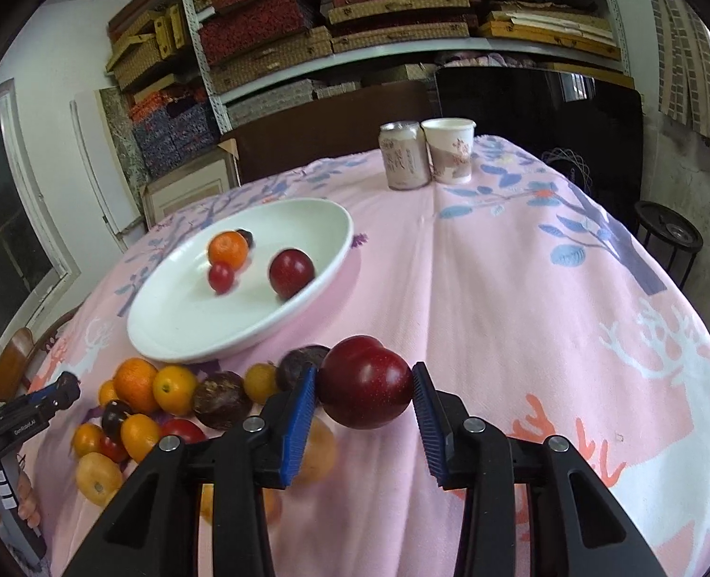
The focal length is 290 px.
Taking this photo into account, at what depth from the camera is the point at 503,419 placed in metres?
0.123

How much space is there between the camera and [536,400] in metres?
0.124

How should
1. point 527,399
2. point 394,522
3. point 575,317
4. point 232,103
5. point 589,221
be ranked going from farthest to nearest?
point 232,103
point 589,221
point 575,317
point 527,399
point 394,522

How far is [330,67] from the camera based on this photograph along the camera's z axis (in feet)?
3.104

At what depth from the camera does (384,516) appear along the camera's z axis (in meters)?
0.102

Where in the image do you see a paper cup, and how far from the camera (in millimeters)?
(451,149), 324 millimeters

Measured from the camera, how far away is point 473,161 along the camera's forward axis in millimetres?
396

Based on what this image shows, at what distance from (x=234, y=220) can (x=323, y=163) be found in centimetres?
29.5

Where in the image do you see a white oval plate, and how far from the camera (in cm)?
(184, 324), 24.7 cm

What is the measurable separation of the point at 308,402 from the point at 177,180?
145.4cm

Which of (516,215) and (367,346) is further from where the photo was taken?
(516,215)

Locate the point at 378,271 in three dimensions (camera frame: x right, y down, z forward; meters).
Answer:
(0.020, -0.015, 0.249)

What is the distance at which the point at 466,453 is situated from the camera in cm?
6.6

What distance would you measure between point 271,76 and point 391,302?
116.8cm

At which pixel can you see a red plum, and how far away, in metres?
[366,381], 0.104 metres

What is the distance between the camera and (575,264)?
0.181 m

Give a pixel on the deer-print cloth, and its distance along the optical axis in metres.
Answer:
(576,305), 0.156 metres

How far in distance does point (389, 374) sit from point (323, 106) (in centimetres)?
114.3

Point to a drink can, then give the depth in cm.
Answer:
(404, 156), 34.9 cm

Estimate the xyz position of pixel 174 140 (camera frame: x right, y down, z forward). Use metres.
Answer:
(-0.934, -0.763, 1.145)

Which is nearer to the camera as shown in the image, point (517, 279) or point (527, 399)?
point (527, 399)

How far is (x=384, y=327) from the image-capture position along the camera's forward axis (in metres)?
0.198
